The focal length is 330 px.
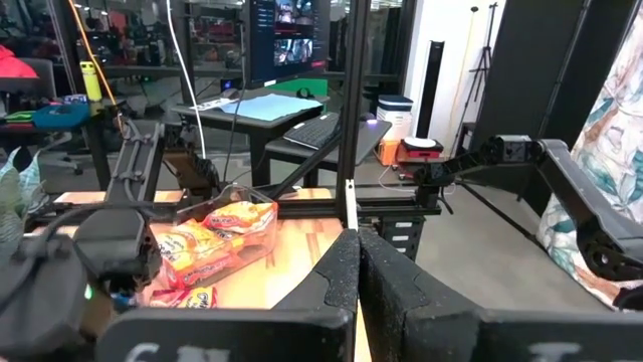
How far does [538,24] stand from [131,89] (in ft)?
13.108

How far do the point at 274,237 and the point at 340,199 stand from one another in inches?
8.24

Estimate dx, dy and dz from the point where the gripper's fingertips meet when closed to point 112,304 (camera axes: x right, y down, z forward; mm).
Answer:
(-186, 80, 156)

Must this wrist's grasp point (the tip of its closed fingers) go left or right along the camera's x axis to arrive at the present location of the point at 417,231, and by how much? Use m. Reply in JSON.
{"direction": "right", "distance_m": 0.253}

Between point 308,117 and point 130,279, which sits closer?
point 130,279

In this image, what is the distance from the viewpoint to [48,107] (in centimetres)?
187.5

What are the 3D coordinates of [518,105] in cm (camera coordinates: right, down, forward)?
(167.7, -68.2, 278.2)

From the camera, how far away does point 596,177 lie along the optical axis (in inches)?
78.71

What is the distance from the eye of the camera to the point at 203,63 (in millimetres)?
3590

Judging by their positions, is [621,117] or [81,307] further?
[621,117]

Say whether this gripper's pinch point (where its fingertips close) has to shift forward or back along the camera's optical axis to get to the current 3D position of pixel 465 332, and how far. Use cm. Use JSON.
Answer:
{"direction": "back", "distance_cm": 7.1}

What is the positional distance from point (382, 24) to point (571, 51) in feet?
5.927

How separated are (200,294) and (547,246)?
2.465 metres

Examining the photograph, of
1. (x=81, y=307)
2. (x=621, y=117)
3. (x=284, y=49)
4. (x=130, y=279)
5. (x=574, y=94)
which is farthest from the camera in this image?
(x=574, y=94)

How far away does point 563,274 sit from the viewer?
6.747 ft

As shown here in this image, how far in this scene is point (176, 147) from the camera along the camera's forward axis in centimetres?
48.8

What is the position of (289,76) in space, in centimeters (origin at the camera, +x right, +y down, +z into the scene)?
(-13.0, -40.4, 122.6)

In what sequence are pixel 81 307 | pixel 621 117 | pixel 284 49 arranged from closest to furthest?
1. pixel 81 307
2. pixel 284 49
3. pixel 621 117

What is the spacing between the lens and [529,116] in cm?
271.9

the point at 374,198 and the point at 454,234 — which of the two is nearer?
the point at 374,198

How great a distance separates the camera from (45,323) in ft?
0.668

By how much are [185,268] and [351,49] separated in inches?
21.43

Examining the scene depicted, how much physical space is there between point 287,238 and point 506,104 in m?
2.838

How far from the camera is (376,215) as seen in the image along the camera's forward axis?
2.926ft

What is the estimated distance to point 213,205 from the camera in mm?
755

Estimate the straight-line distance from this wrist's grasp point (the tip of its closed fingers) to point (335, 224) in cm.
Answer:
74.5

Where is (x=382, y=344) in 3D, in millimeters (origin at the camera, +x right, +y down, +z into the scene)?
(13, 37, 74)
